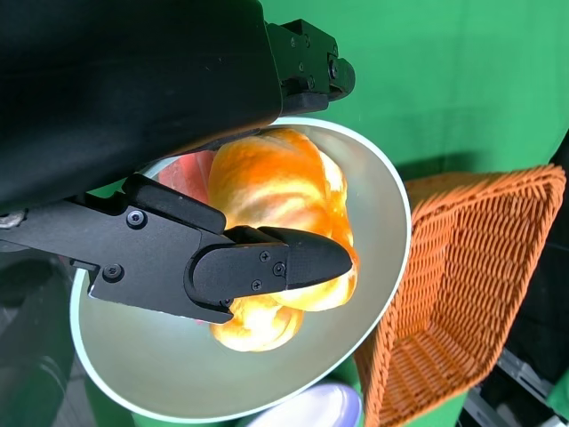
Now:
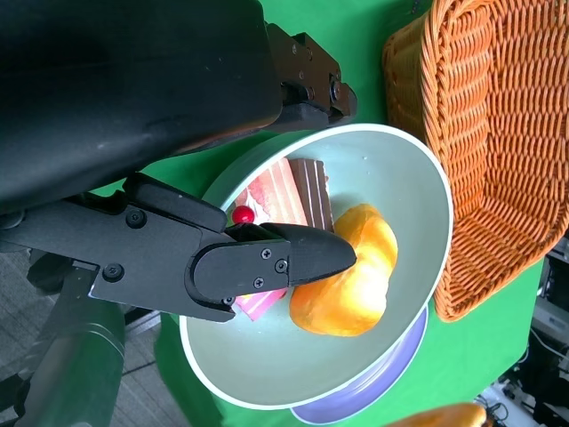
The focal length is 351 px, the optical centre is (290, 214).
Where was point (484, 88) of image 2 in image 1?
[446, 238]
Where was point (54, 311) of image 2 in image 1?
[7, 334]
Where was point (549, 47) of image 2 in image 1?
[501, 228]
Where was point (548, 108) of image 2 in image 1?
[492, 272]
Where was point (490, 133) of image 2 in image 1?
[444, 274]
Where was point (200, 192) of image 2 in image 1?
hidden
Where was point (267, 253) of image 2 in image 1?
moved
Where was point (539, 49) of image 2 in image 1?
[493, 226]
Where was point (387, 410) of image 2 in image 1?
out of view
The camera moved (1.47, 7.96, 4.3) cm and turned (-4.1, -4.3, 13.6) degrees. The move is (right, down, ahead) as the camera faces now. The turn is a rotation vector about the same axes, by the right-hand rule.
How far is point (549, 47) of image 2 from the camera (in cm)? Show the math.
In image 1: (501, 228)
Lens distortion: small
With the camera's turn undone = (501, 228) rotated by (4.1, 4.3, -13.6) degrees = (534, 147)
Shift in y = 147 - 47 = 100 px
Pixels from centre = 147 - 214 = -67 px
Depth = (focal length * move down - pixels from centre * move ahead) / shift = (351 * 7.96 - (-67) * 4.3) / 100 = (2793.96 - (-288.1)) / 100 = 3082.06 / 100 = 30.8 cm
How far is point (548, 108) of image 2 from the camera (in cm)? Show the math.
In image 1: (492, 272)
Lens distortion: small
With the camera's turn undone = (492, 272) rotated by (4.1, 4.3, -13.6) degrees = (533, 195)
Shift in y = 195 - 108 = 87 px
Pixels from centre = 195 - 214 = -19 px
Depth = (focal length * move down - pixels from centre * move ahead) / shift = (351 * 7.96 - (-19) * 4.3) / 87 = (2793.96 - (-81.7)) / 87 = 2875.66 / 87 = 33.1 cm
